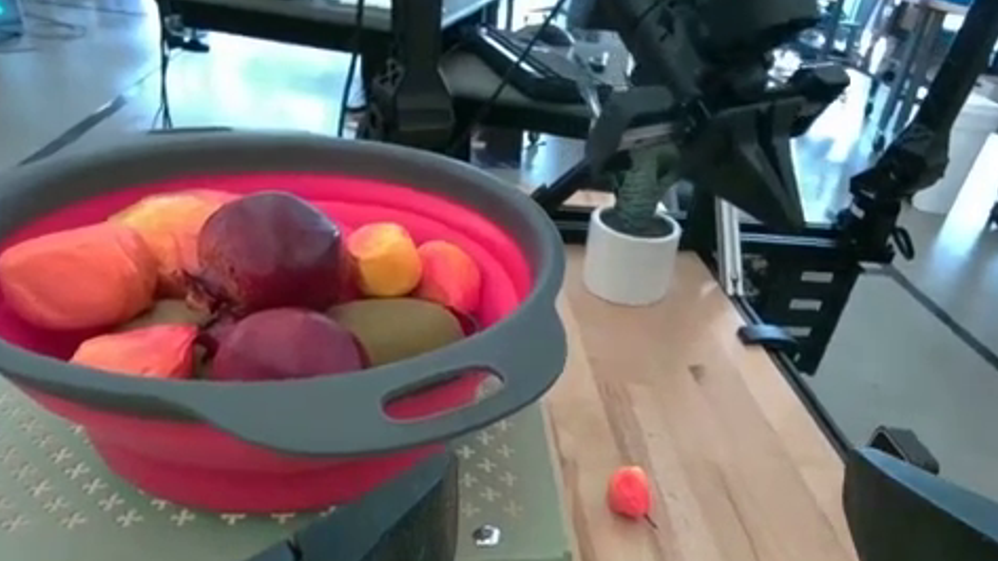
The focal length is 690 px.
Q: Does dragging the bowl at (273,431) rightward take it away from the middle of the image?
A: No
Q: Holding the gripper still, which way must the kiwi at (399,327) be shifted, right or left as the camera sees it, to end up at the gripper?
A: Right
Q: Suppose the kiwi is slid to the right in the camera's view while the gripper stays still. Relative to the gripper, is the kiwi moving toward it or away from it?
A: Toward it
